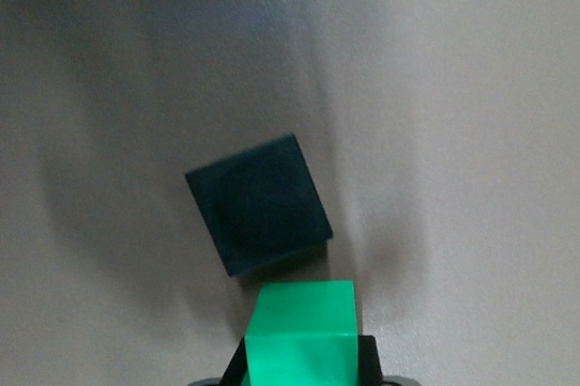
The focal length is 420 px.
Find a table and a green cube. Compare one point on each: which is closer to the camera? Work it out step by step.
Table: at (525, 163), depth ≈ 16.4 cm
Green cube: at (303, 364), depth ≈ 12.7 cm
Depths: 12.7 < 16.4
Closer to the camera: green cube
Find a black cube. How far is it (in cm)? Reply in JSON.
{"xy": [259, 204], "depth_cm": 12.6}
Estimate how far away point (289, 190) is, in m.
0.127
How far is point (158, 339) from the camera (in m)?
0.162
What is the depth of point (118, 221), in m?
0.155
